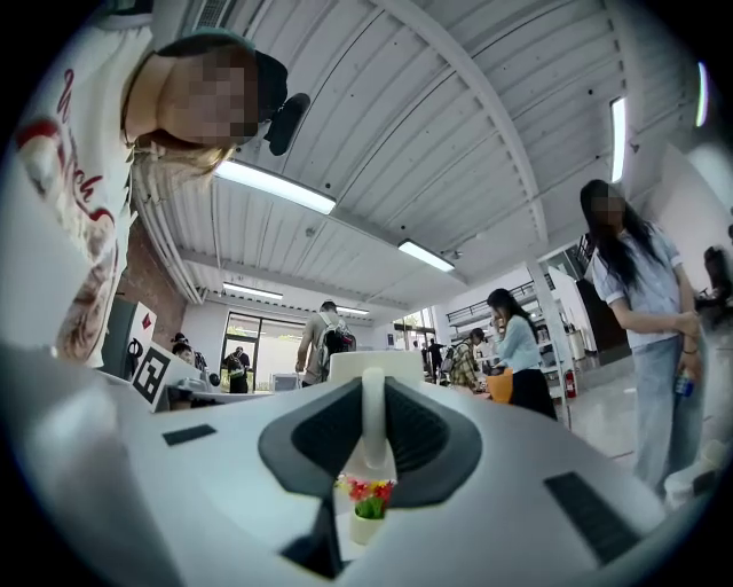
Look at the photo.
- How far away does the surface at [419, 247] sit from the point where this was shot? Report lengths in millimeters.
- 2249 mm.
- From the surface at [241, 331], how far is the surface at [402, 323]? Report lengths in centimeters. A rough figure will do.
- 488 cm.
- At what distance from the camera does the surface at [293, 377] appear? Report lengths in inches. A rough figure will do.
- 77 in.
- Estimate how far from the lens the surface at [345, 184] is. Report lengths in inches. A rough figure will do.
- 69 in.
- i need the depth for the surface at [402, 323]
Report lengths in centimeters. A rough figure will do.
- 537 cm.
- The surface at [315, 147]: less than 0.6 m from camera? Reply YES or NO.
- NO.
